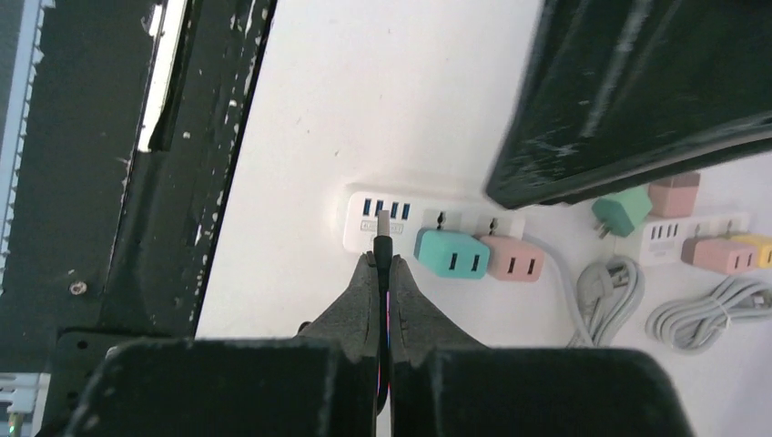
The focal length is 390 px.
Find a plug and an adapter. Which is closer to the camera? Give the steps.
Plug: at (454, 255), depth: about 27.7 cm
Adapter: at (620, 208), depth: about 37.9 cm
Depths: 27.7 < 37.9
Closer to the camera: plug
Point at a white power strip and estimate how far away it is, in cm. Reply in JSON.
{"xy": [470, 216], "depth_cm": 32.4}
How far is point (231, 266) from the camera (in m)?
0.30
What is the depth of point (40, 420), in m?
0.28
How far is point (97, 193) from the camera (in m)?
0.26
